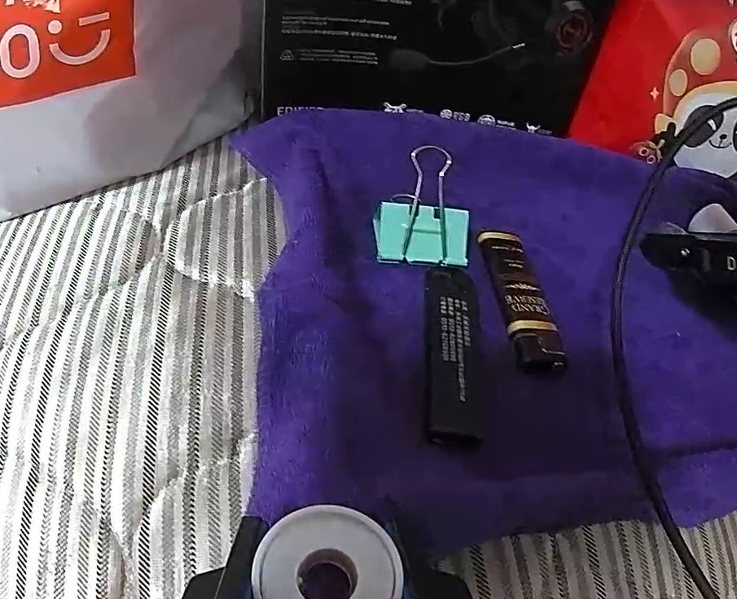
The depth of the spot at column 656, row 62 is 0.268 m.
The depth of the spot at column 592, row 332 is 0.222 m.
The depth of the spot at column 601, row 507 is 0.139 m.
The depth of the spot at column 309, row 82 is 0.280 m.
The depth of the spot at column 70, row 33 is 0.156 m.
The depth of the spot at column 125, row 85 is 0.194 m.
